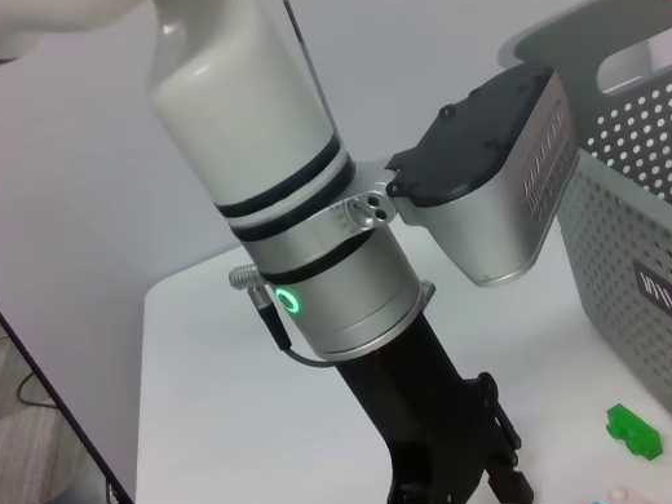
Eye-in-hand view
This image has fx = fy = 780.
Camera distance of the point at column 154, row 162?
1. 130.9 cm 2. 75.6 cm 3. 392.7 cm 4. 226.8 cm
2
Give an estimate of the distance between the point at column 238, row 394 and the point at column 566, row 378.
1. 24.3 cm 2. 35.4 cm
1
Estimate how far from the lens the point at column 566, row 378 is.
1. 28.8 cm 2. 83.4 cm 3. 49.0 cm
3
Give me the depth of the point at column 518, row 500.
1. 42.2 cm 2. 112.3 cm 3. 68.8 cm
1
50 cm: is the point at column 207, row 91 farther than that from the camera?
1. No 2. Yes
1
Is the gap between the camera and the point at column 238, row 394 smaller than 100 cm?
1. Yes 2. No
1
